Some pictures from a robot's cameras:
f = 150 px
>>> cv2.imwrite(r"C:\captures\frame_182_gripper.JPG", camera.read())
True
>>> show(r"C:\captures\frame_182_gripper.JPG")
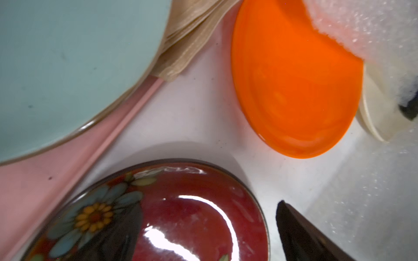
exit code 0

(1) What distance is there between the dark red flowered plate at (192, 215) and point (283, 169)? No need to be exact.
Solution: As the crow flies, the dark red flowered plate at (192, 215) to point (283, 169) is 88 mm.
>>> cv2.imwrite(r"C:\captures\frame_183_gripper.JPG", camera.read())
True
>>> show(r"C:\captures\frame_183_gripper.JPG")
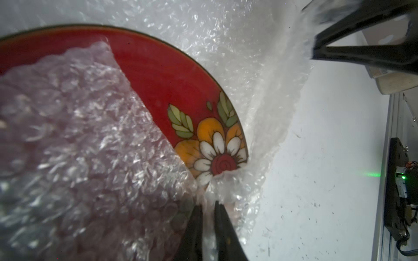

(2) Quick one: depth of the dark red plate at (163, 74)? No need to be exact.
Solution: The dark red plate at (163, 74) is at a depth of 104 mm.
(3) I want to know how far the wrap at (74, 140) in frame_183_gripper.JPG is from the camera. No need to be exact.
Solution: From where the picture was taken, the wrap at (74, 140) in frame_183_gripper.JPG is about 67 mm away.
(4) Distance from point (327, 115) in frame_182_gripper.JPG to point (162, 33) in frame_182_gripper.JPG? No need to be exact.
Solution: The distance separating point (162, 33) in frame_182_gripper.JPG and point (327, 115) in frame_182_gripper.JPG is roughly 155 mm.
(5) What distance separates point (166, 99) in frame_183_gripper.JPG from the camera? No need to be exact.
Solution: Seen from the camera, point (166, 99) in frame_183_gripper.JPG lies at a depth of 104 mm.
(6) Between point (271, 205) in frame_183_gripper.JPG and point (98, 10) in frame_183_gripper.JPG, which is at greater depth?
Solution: Between point (271, 205) in frame_183_gripper.JPG and point (98, 10) in frame_183_gripper.JPG, the object deeper in the scene is point (271, 205) in frame_183_gripper.JPG.
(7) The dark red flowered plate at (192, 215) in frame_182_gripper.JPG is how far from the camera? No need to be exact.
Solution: The dark red flowered plate at (192, 215) in frame_182_gripper.JPG has a depth from the camera of 107 mm.
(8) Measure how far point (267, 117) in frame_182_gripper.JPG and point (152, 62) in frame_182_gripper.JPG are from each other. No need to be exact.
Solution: Between point (267, 117) in frame_182_gripper.JPG and point (152, 62) in frame_182_gripper.JPG, the distance is 92 mm.
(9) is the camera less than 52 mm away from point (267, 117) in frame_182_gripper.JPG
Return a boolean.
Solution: false
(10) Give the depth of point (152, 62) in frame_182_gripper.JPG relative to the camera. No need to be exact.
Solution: Along the camera's viewing axis, point (152, 62) in frame_182_gripper.JPG is 71 mm out.
